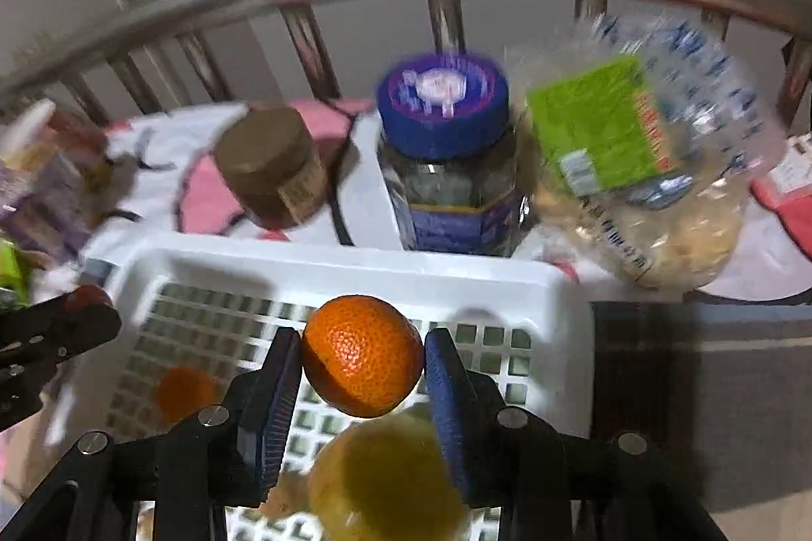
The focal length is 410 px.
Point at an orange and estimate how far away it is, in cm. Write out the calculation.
Pixel: (362, 355)
Endpoints: (316, 310), (404, 398)
Size in the image = sqrt((404 - 316)**2 + (398 - 310)**2) = 124 px
Real size ~ 3.6 cm
Distance = focal length * real size / size in the image = 410 * 3.6 / 124 = 11.9 cm
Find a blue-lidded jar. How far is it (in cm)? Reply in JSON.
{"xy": [448, 150], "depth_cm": 17.4}
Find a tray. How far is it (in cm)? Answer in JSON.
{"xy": [195, 301], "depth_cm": 27.4}
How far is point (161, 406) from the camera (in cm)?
20.4
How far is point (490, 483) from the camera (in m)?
0.06
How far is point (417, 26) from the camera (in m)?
1.35
